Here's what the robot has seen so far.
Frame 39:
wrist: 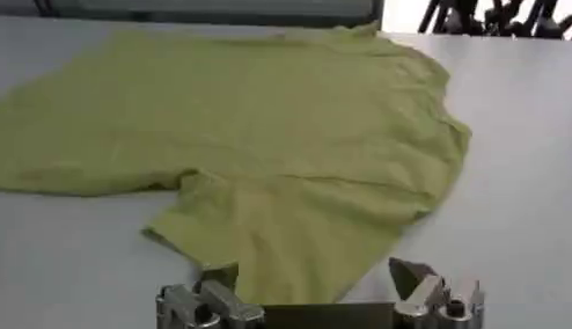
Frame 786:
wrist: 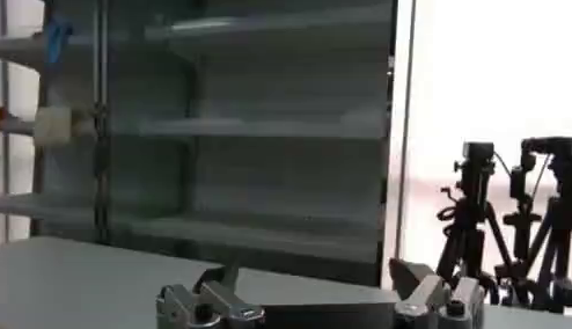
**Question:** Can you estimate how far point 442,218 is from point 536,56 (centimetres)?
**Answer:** roughly 72.8 cm

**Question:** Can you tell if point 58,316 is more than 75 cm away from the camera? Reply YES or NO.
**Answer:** NO

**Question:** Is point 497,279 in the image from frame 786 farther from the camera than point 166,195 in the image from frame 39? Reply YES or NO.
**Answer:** YES

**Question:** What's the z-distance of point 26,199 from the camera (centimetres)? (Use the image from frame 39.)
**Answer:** roughly 31.9 cm

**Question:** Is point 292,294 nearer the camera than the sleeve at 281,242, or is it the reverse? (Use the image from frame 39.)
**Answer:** point 292,294

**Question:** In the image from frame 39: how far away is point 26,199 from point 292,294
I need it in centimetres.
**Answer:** roughly 23.7 cm

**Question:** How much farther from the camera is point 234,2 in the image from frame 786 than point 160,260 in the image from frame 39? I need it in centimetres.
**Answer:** 145.0 cm

